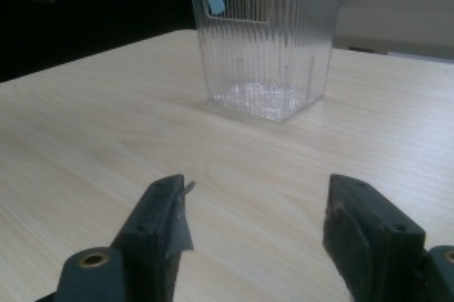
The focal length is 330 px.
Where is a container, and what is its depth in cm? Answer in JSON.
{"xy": [266, 32], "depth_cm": 27.1}
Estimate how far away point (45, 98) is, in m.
0.39
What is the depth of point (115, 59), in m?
0.50
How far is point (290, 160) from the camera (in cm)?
25.6
